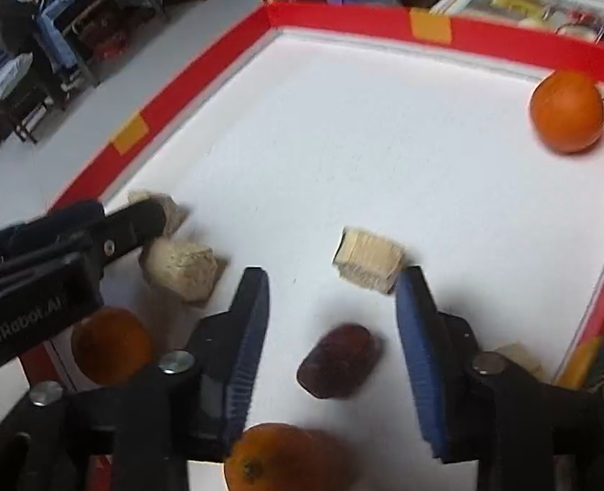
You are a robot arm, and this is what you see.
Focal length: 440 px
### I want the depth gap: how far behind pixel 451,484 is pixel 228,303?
68 millimetres.

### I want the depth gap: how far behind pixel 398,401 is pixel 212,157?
109 millimetres.

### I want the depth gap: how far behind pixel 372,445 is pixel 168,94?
133 millimetres.

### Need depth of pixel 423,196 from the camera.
176 millimetres.

